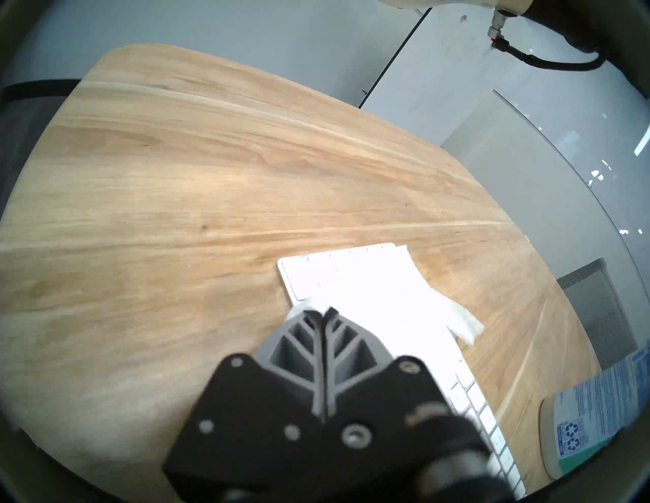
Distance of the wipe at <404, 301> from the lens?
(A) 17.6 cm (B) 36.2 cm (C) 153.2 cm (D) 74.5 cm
A
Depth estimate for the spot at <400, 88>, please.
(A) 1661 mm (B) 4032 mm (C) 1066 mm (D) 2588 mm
A
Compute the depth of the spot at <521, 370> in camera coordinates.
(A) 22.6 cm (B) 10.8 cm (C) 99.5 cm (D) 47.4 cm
A
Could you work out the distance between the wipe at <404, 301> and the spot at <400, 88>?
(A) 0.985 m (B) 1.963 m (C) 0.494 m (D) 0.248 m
B
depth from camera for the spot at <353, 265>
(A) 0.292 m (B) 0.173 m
B
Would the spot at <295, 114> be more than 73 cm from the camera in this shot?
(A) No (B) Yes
A
